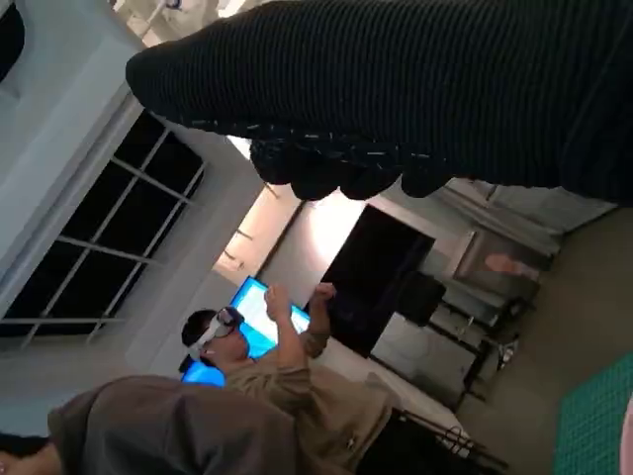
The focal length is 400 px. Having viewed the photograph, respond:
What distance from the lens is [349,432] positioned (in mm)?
1007

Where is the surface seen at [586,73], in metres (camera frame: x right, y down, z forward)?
(0.037, -0.022, 0.054)

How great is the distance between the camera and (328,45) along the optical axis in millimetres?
68

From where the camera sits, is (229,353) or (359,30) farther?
(229,353)

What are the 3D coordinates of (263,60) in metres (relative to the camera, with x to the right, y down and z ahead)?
(-0.010, -0.032, 0.073)

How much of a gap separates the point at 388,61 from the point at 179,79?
42 mm

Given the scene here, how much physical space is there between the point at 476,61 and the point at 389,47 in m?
0.014

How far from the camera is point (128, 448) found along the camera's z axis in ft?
1.798

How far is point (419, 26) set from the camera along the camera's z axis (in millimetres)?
64

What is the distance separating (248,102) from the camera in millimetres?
77

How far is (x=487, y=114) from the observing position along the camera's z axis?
0.203 ft

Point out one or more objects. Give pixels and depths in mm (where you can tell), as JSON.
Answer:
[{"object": "glove", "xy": [397, 89], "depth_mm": 66}, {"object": "person", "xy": [250, 392]}]

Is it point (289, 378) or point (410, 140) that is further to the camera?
point (289, 378)

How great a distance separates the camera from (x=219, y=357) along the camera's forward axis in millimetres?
1250

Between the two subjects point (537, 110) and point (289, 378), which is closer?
point (537, 110)

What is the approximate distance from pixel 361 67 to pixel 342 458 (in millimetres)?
1059

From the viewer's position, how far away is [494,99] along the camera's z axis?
2.40 inches

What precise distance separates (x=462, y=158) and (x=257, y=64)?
4.1cm
